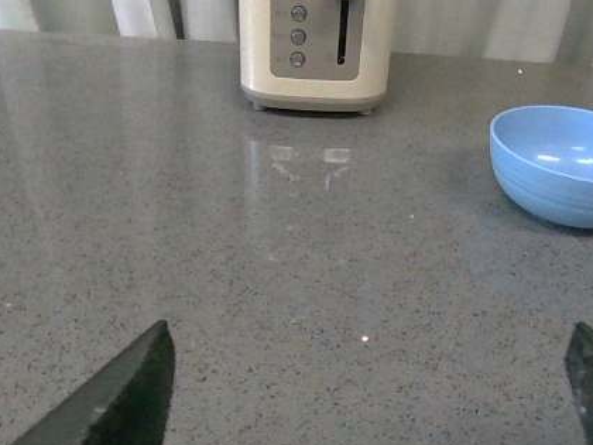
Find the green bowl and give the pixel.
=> green bowl not found
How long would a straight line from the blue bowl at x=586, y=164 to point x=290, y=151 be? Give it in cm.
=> 25.6 cm
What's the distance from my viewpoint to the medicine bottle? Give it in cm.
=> no medicine bottle in this image
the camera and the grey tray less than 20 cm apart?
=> not in frame
